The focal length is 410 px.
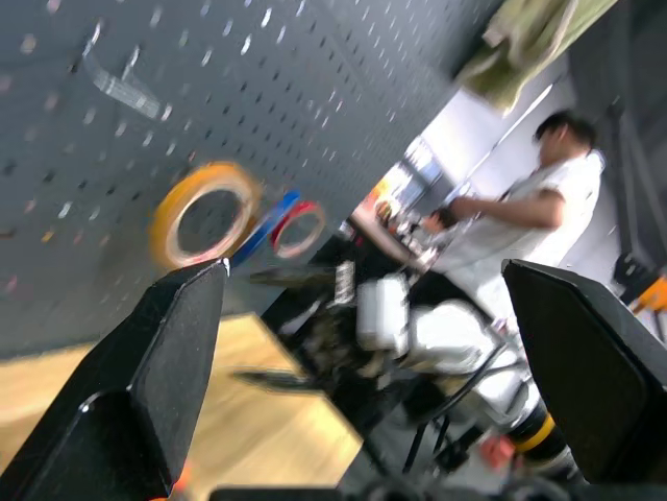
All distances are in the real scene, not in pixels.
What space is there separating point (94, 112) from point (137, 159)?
0.051 metres

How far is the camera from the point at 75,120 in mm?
239

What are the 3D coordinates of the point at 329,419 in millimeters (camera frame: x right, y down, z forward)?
(-6, 255, 625)

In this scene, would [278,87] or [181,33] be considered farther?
[278,87]

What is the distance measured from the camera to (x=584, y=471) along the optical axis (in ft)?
0.242

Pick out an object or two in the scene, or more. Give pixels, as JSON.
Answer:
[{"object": "person", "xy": [526, 215]}]

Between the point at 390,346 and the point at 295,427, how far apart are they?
315 millimetres

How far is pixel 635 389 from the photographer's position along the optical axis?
62 millimetres

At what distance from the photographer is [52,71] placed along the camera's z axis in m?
0.213

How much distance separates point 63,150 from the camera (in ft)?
0.806

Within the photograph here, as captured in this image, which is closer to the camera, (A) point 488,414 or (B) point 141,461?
(B) point 141,461

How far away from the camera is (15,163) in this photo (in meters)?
0.230

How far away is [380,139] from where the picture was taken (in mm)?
621

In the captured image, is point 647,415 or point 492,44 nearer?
point 647,415

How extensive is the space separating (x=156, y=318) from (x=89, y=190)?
0.836ft

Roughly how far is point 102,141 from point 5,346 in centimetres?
20.5

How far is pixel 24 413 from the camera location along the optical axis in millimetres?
314

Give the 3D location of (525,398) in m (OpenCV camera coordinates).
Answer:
(0.172, 0.131, 0.365)
